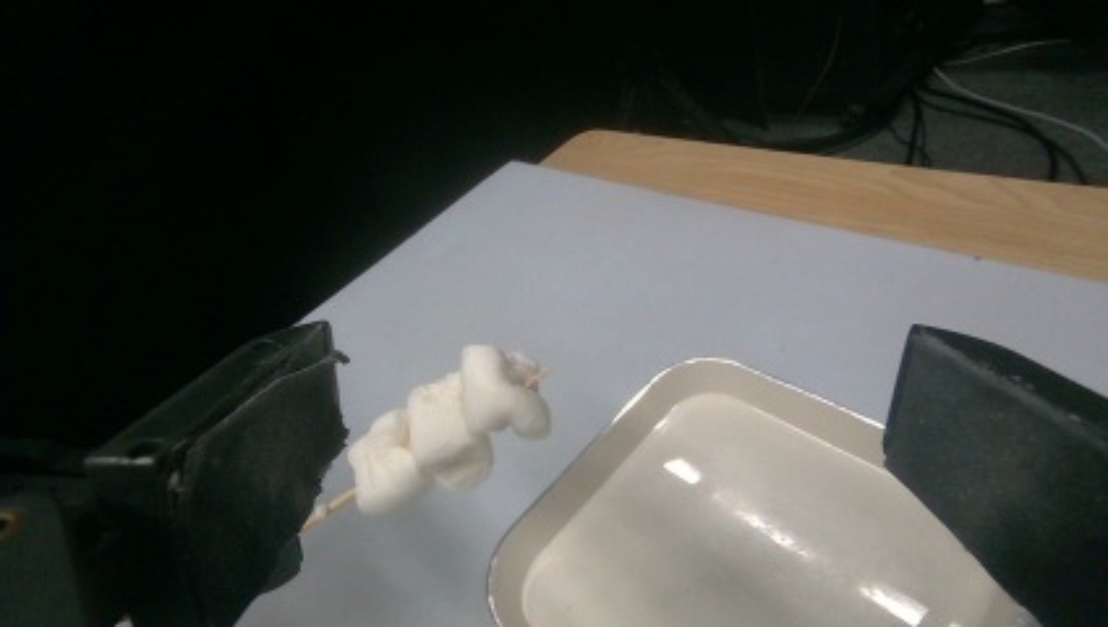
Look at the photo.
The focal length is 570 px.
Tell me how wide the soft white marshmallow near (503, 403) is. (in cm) Best guess: 1.8 cm.
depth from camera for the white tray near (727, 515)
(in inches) It's roughly 9.0 in from the lens.
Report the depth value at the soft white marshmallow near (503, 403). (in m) The depth is 0.133 m.
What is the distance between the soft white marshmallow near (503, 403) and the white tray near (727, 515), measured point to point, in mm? I'd say 139 mm.
